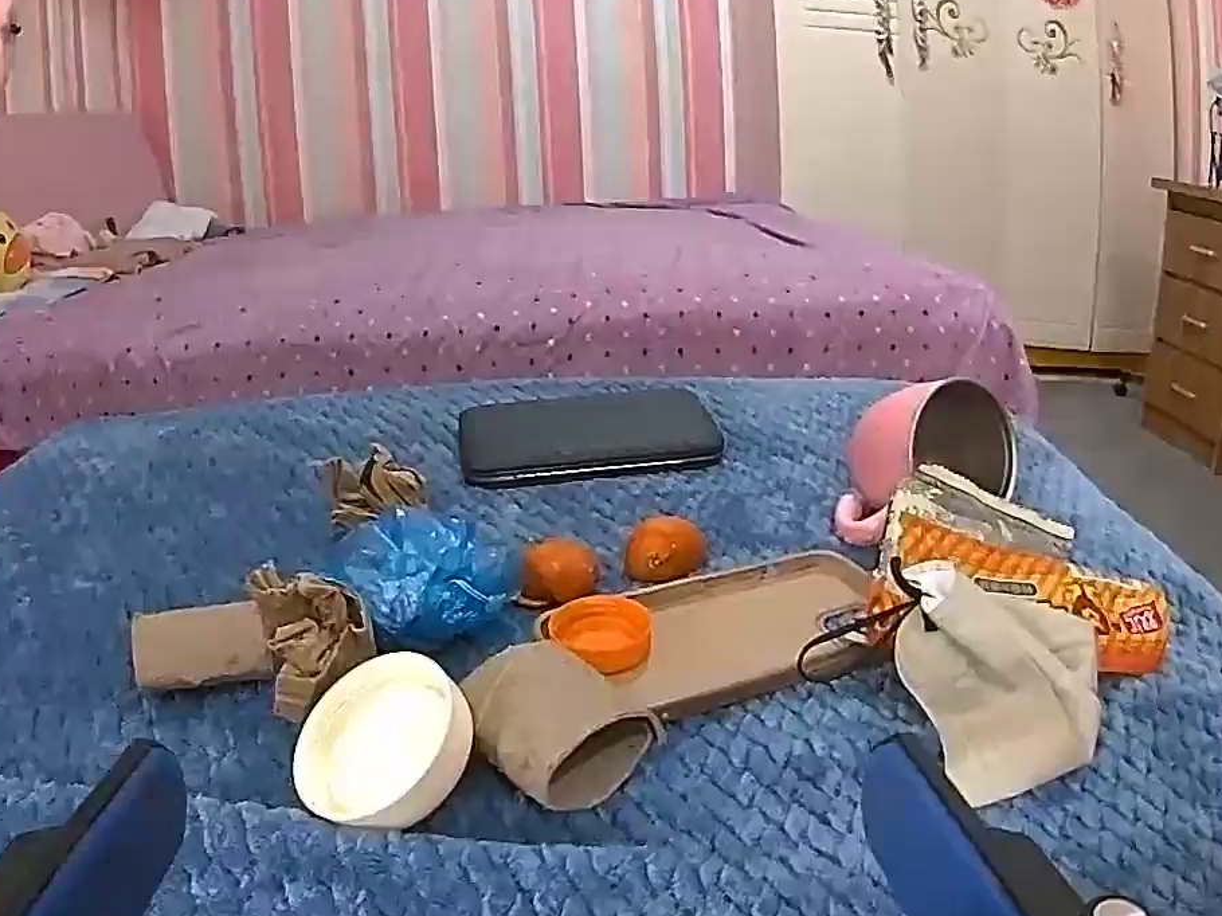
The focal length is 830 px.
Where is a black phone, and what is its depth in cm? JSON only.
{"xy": [590, 437], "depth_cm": 49.3}
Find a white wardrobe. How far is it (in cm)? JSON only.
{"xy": [936, 38], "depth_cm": 202.9}
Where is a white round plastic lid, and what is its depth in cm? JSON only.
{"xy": [382, 743], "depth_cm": 24.9}
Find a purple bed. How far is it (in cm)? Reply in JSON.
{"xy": [466, 306], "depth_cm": 113.7}
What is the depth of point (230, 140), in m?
2.828
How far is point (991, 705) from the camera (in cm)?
24.4
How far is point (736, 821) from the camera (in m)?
0.237
